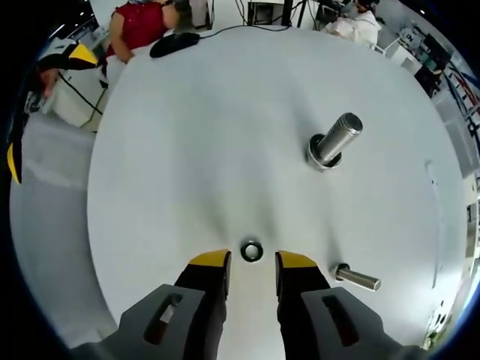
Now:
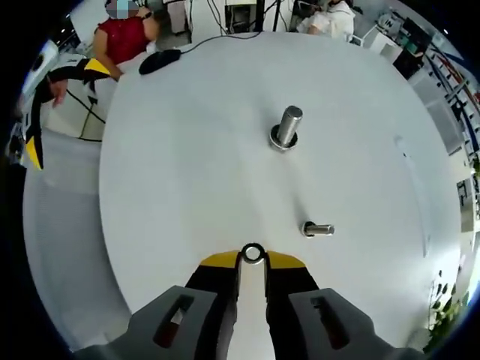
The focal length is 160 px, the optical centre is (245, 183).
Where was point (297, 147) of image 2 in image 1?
[338, 167]
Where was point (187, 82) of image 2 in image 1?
[205, 69]
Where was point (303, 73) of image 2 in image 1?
[339, 77]
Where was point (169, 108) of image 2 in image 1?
[180, 97]
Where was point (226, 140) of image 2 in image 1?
[250, 146]
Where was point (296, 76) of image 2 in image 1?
[333, 79]
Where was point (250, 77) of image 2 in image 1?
[282, 72]
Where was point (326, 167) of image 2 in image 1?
[365, 194]
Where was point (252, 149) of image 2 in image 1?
[283, 162]
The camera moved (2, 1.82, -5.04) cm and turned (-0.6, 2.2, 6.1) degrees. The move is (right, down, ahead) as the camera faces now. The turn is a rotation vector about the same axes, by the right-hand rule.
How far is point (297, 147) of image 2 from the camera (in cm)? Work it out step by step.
Same point in image 1: (338, 167)
Lens distortion: too large to triangulate
Depth ≈ 20.8 cm
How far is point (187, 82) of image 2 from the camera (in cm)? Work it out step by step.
Same point in image 1: (205, 69)
Lens distortion: too large to triangulate
Depth ≈ 24.4 cm
